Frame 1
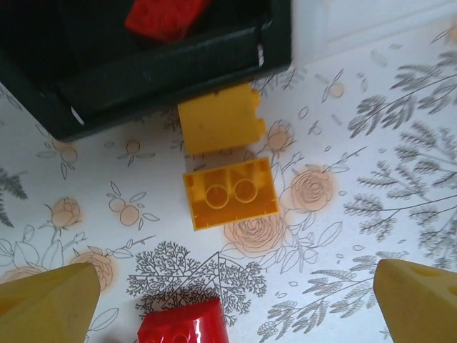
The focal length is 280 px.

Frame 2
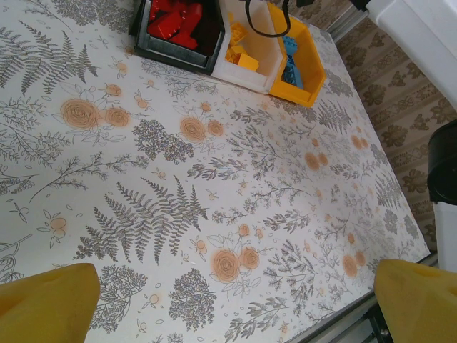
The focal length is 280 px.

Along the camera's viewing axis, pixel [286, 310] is 15 inches out.
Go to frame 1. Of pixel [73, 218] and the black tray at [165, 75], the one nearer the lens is the black tray at [165, 75].
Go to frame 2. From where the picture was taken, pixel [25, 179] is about 10 inches away.
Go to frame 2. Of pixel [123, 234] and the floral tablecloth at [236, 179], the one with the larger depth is the floral tablecloth at [236, 179].
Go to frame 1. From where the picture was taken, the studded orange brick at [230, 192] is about 6 inches away.
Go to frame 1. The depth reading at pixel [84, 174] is 7 inches.
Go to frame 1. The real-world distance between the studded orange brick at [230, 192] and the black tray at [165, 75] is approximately 3 inches.
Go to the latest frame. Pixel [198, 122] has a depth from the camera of 16 inches.
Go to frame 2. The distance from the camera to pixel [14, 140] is 11 inches.
